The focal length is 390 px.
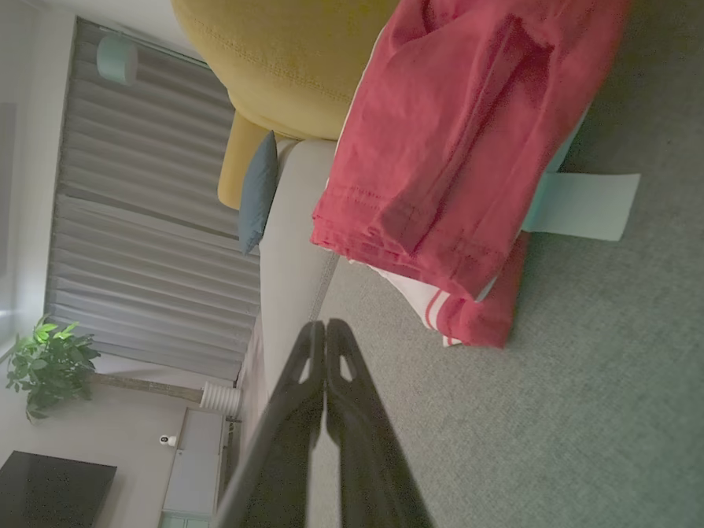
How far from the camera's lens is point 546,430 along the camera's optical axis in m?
0.147

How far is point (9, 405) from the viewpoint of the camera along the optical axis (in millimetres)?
2789

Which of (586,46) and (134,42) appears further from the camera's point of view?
(134,42)

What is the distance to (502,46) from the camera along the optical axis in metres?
0.140

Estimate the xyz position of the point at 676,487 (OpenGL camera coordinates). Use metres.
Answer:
(0.094, -0.064, -0.109)

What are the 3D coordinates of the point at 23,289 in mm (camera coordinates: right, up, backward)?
(-3185, -237, -3460)

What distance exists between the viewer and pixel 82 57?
10.444ft

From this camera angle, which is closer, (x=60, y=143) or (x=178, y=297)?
(x=60, y=143)

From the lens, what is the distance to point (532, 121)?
14.1cm

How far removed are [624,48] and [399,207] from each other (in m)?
0.110

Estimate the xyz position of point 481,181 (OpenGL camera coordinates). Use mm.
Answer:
(48, 30, -152)

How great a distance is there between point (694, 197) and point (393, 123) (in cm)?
11.0

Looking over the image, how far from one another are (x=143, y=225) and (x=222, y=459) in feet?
7.563

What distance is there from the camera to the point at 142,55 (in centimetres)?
326.9

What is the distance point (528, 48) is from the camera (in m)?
0.140

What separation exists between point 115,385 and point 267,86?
3.775m

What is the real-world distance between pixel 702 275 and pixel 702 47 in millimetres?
79

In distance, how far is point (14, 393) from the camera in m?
2.905

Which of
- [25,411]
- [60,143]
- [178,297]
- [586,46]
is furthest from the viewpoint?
[178,297]

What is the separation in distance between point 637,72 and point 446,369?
0.147m

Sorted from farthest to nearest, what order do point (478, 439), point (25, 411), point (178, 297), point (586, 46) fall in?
point (178, 297) > point (25, 411) > point (478, 439) > point (586, 46)

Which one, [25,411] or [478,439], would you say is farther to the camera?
[25,411]

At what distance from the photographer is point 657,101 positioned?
148 mm
